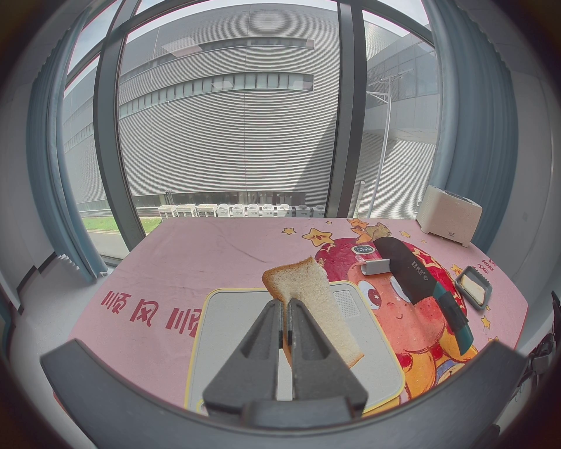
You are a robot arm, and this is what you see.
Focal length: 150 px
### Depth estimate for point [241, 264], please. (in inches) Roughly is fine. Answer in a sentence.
The range from the camera to point [241, 264] is 12 inches.

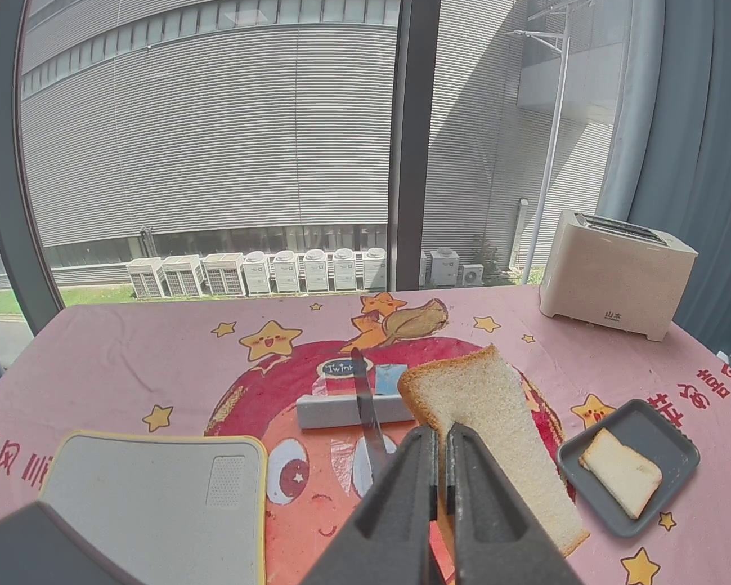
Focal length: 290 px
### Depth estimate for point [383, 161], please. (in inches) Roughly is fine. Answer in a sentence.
The range from the camera to point [383, 161] is 27 inches.

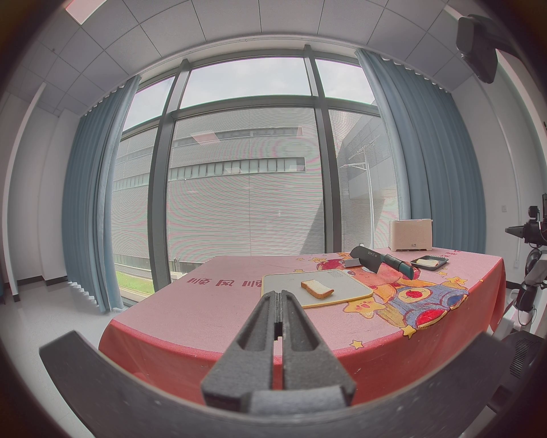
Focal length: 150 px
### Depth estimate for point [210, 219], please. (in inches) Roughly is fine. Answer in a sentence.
The range from the camera to point [210, 219] is 42 inches.

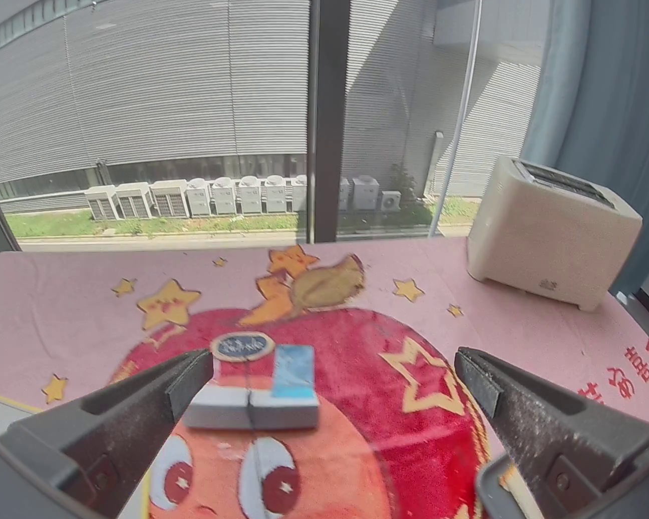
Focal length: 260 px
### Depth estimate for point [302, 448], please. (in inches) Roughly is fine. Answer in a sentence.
The range from the camera to point [302, 448] is 8 inches.

